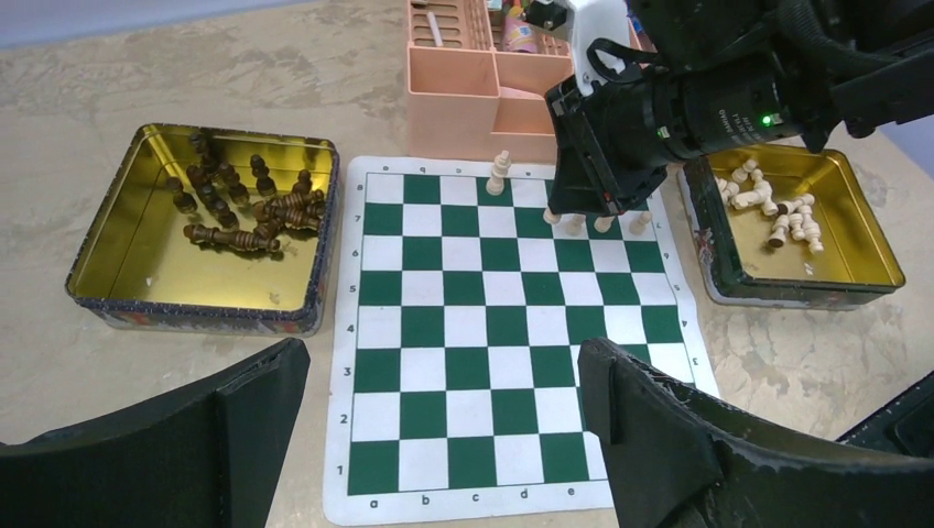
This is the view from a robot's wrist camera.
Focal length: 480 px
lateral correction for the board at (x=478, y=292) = right
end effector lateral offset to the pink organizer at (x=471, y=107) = 0.006 metres right
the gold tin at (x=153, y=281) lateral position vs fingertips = 0.261 metres left
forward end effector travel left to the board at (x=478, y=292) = 0.193 metres
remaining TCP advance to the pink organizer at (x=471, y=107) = 0.324 metres
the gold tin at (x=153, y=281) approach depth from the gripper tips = 0.176 metres
